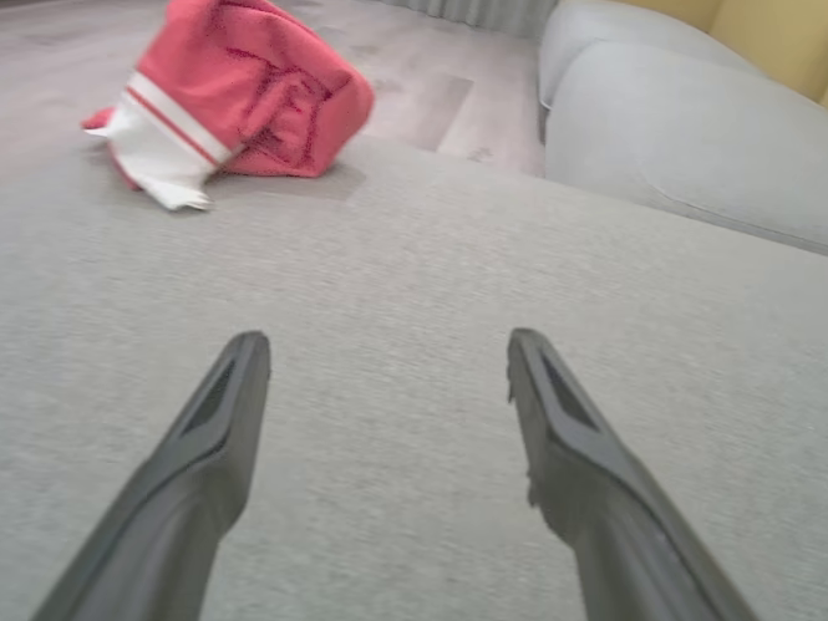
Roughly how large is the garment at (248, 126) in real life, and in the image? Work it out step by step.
Real size ~ 12.0 cm
Opposite edges: (145, 52), (316, 175)
Size in pixels = sqrt((316 - 145)**2 + (175 - 52)**2) = 211 px
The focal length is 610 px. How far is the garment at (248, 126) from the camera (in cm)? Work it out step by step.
Depth = focal length * real size / size in pixels = 610 * 12.0 / 211 = 34.7 cm
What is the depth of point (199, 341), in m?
0.248
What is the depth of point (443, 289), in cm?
30.4
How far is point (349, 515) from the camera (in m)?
0.199
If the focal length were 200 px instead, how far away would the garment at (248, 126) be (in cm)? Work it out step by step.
Depth = focal length * real size / size in pixels = 200 * 12.0 / 211 = 11.4 cm
